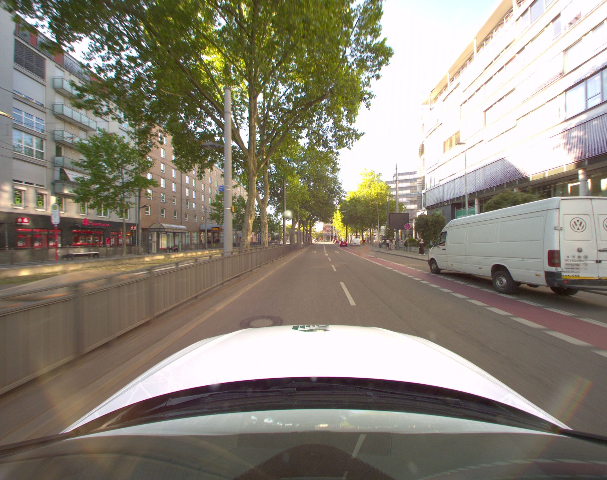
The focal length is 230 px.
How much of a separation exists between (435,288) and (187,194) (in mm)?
54668

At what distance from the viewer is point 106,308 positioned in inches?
117

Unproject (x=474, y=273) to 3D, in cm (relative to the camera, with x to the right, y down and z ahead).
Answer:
(591, 123, 807)

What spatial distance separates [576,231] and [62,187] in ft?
126

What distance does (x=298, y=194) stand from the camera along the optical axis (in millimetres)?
30602

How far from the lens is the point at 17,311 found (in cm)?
218

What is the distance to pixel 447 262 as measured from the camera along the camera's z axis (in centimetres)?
969

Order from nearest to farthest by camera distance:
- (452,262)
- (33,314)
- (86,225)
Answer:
(33,314) < (452,262) < (86,225)

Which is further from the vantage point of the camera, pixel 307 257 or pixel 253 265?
pixel 307 257

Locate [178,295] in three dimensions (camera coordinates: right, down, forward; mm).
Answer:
(-2562, 1117, 4501)

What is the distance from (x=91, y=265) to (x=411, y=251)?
96.1 ft

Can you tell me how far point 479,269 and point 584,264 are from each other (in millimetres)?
2854

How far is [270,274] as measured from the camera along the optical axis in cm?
1004

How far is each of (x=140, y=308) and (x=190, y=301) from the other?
139 centimetres

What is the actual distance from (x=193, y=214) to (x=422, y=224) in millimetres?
48370

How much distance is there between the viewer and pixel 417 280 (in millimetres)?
9097

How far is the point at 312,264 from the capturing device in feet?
48.3

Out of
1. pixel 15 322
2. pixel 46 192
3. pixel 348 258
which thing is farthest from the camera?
pixel 46 192

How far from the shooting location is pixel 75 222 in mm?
26640

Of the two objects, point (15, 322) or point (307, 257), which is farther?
point (307, 257)

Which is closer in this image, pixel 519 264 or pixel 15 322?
pixel 15 322

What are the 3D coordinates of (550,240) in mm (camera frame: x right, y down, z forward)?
(5745, 40, 5373)

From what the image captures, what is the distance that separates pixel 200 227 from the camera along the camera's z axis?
5540 centimetres
